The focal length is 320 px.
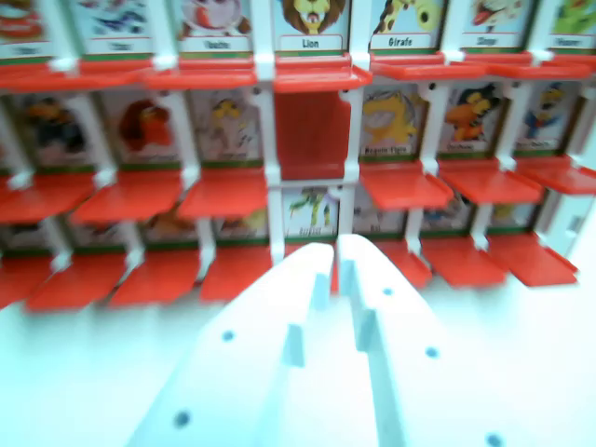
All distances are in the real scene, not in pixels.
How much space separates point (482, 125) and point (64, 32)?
150mm

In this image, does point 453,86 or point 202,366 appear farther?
point 453,86

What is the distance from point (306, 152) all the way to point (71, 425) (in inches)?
6.10

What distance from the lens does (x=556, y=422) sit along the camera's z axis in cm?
14.4

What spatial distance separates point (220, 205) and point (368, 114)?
0.066m

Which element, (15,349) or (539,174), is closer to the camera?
(539,174)

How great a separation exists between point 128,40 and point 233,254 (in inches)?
3.51

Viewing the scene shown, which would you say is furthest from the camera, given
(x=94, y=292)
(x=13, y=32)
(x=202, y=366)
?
(x=94, y=292)

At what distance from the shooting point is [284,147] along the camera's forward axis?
0.122 metres

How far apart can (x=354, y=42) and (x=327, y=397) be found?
145 millimetres

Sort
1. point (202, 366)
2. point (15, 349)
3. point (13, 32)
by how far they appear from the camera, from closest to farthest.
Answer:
point (202, 366) → point (13, 32) → point (15, 349)

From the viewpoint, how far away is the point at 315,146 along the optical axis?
122mm

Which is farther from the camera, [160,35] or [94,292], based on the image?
[94,292]

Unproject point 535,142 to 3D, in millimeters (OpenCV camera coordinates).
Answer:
(97, -30, 134)

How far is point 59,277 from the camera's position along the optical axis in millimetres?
133

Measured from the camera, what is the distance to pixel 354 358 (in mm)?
153

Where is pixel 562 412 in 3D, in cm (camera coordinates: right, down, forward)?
(12.0, 9.1, 14.5)

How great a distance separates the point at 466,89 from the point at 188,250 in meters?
0.133

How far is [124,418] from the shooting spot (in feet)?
0.458

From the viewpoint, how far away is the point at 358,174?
0.126m

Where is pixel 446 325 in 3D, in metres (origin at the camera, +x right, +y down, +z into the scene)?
(0.071, 0.055, 0.159)

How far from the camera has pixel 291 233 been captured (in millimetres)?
150

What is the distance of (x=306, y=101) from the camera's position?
114 millimetres
